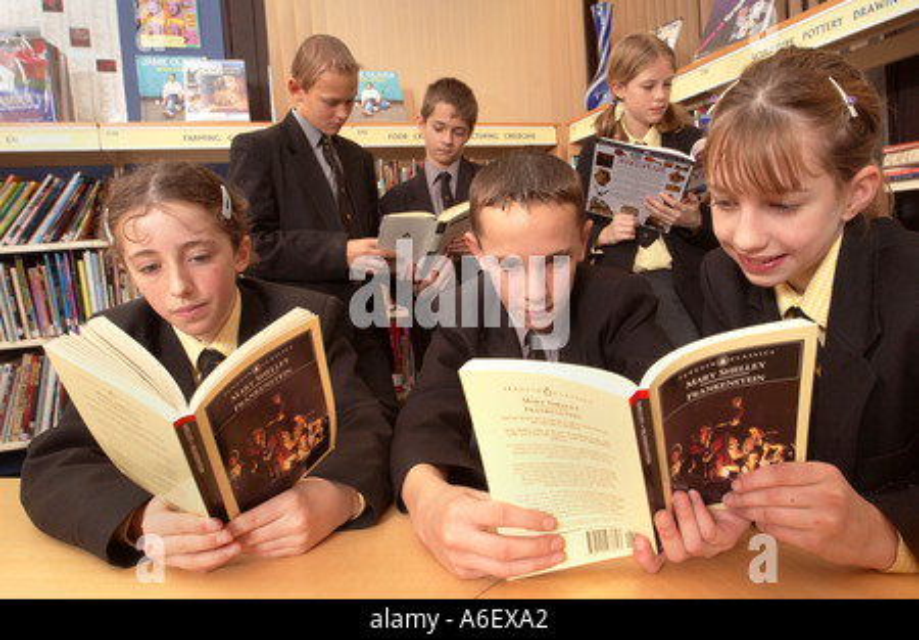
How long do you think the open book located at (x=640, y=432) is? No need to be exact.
25 centimeters
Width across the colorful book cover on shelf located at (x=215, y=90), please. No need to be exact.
21 centimeters
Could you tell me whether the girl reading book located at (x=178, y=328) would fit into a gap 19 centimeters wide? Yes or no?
no
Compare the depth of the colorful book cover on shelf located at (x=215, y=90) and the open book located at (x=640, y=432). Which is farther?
the colorful book cover on shelf
